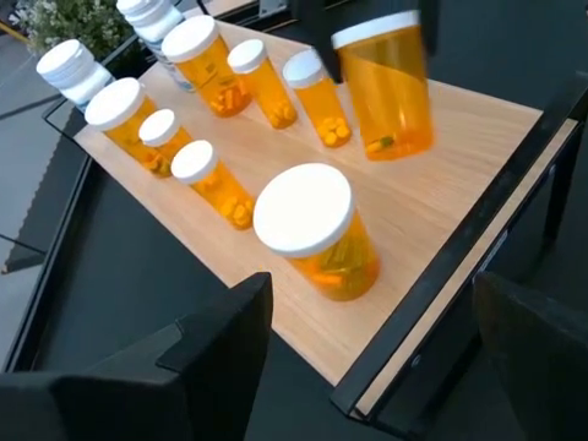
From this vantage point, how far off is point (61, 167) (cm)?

252.3 cm

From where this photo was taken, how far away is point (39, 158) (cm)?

263.9 cm

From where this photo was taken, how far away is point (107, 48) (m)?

0.586 m

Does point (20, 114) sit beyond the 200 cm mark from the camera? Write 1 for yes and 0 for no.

1

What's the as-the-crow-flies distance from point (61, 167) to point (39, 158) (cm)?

23.7 cm

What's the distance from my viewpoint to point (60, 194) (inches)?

92.9 in

